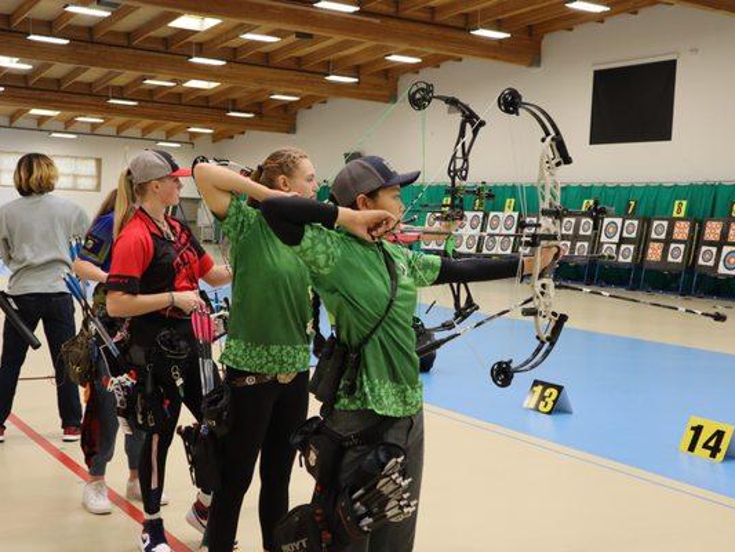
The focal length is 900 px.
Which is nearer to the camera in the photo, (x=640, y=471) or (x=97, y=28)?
(x=640, y=471)

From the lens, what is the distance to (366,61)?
17470 mm

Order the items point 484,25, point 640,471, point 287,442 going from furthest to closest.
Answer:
point 484,25, point 640,471, point 287,442

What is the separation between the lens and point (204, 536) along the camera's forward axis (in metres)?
2.84

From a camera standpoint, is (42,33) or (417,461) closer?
(417,461)

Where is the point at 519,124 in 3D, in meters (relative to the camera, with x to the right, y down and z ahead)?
(2.64, -2.63, 15.78)

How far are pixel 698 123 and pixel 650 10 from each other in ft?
6.52

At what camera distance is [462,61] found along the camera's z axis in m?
17.6

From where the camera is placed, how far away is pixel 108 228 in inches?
130

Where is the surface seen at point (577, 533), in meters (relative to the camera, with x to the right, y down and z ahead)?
(0.75, 0.92, 3.23)

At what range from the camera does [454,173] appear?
6034mm

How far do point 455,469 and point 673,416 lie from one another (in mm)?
1860

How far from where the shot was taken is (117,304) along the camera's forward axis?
270cm

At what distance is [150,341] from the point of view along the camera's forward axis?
2.80m

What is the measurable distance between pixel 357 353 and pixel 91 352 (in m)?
1.60

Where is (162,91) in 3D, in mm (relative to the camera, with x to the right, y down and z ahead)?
(-5013, -4491, 22022)

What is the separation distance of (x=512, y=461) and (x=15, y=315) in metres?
2.33

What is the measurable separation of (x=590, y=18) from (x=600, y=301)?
191 inches

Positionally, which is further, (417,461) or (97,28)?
(97,28)

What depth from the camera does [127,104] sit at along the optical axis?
73.5ft

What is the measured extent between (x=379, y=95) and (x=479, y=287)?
6.39m

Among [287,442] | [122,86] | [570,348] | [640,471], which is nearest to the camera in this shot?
[287,442]

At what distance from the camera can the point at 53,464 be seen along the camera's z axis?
389 cm
